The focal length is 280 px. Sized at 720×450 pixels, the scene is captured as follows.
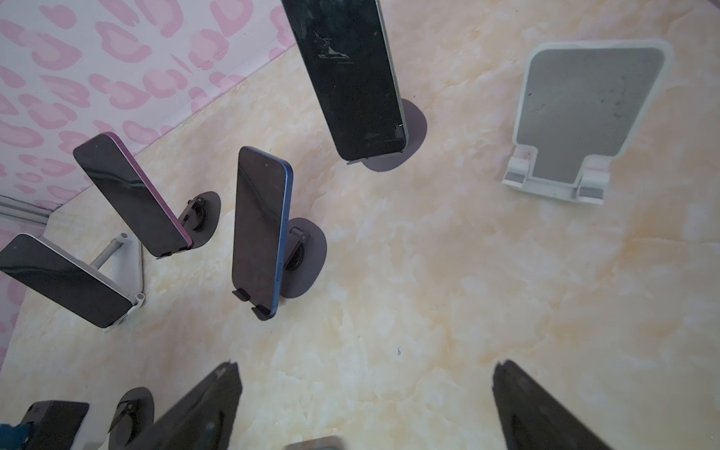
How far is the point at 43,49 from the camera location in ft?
1.379

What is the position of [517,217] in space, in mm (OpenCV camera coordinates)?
(131, -6, 228)

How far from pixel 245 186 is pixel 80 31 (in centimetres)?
40.8

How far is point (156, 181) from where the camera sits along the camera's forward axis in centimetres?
50.0

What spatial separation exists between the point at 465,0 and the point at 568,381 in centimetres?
37.1

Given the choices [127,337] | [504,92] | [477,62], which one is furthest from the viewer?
[127,337]

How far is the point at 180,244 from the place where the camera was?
357 mm

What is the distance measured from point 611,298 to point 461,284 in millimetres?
98

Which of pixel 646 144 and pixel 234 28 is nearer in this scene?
pixel 646 144

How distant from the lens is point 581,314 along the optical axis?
192 millimetres

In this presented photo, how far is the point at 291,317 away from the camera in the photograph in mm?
294

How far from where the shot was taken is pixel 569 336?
19.1cm

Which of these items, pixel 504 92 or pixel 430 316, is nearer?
pixel 430 316

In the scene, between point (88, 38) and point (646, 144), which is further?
point (88, 38)

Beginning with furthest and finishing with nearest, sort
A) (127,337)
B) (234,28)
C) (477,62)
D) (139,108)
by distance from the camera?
(139,108) > (234,28) > (127,337) > (477,62)

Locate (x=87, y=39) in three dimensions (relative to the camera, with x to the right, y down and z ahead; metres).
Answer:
(-0.412, -0.263, 0.419)

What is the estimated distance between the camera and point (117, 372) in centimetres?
39.1

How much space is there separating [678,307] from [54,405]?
0.442m

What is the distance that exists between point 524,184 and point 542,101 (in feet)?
0.219

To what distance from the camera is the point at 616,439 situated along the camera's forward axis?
168 millimetres

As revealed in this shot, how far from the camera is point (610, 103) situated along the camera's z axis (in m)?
0.157

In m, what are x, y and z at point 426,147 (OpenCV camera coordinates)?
(0.069, -0.076, 0.284)

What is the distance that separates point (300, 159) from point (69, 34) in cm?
40.1
